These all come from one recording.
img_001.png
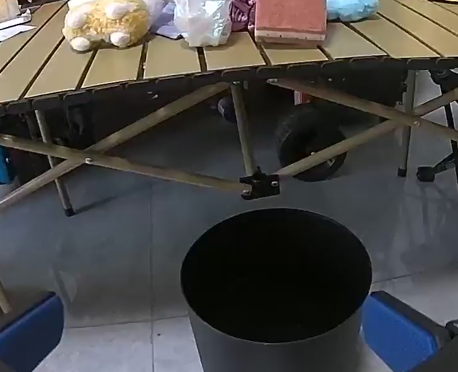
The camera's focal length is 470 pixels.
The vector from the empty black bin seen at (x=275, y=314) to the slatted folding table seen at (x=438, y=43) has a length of 441 mm.
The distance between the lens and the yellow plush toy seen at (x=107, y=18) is 483 mm.
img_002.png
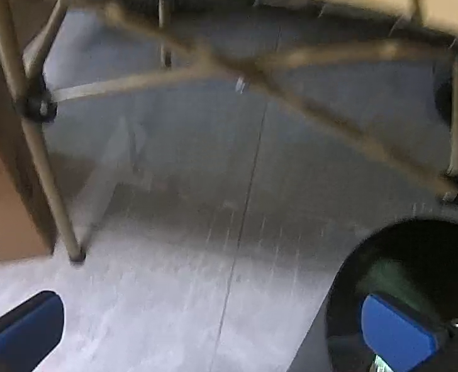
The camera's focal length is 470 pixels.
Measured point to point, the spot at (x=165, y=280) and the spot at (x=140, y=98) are 371 mm apart.
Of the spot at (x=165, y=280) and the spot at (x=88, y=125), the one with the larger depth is the spot at (x=88, y=125).
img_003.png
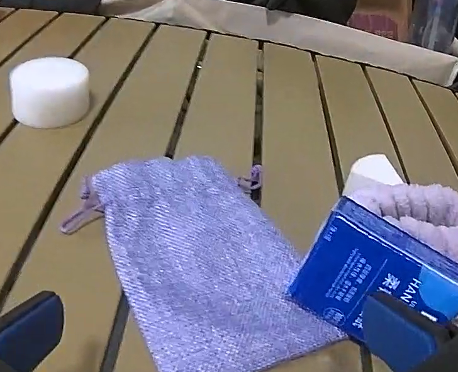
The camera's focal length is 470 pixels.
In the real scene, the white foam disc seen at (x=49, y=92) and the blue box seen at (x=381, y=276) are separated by 246 mm, point to point.
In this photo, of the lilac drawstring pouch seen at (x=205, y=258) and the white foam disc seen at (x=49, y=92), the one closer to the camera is the lilac drawstring pouch.
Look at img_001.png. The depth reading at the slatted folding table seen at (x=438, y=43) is 459 mm.
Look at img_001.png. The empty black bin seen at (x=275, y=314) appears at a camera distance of 684 mm.
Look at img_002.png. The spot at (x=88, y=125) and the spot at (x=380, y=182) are 514 mm apart.
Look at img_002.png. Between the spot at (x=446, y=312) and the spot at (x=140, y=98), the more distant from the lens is the spot at (x=140, y=98).
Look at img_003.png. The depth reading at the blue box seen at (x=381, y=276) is 193 mm.
